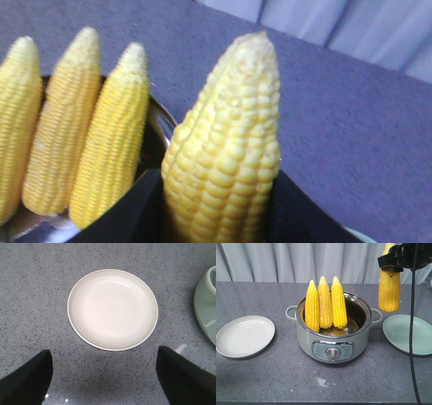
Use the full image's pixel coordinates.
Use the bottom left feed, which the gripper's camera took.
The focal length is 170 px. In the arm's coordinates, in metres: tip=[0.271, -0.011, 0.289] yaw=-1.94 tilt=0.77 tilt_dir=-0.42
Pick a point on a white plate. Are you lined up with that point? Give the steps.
White plate: pixel (113, 309)
Going straight down, the gripper lands at: (95, 375)
Gap right in the image ~ 0.036 m
Gap up in the image ~ 0.142 m
Image right, in the arm's axes = (cos(yaw), sin(yaw)) = (cos(-1.94), sin(-1.94)) = (-0.361, -0.933)
Image up, in the arm's axes = (-sin(yaw), cos(yaw)) = (0.933, -0.361)
Move = gap right * image right + gap up * image up = 0.036 * (-0.361, -0.933) + 0.142 * (0.933, -0.361) = (0.119, -0.085) m
New position = tip + move = (0.271, -0.011) + (0.119, -0.085) = (0.390, -0.096) m
Distance to move = sqrt(0.119**2 + (-0.085)**2) = 0.146 m
Lined up (within 0.02 m)? 0.146 >= 0.02, so no
